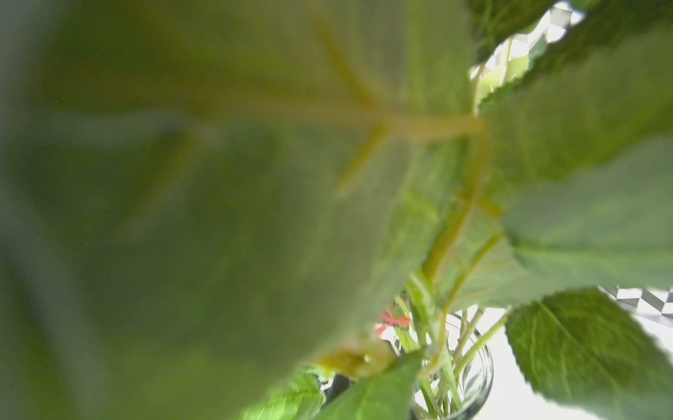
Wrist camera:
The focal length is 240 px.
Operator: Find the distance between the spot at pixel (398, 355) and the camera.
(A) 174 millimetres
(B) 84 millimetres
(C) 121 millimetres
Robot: (B)
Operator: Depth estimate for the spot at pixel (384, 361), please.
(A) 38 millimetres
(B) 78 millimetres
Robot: (B)
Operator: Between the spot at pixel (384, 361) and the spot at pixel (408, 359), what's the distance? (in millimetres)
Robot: 8 millimetres.
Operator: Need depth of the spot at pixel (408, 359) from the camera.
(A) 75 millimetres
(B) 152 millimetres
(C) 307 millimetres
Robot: (A)
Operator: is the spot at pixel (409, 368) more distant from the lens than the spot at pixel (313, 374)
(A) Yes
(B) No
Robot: (B)
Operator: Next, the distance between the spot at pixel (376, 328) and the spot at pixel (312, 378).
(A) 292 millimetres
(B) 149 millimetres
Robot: (B)
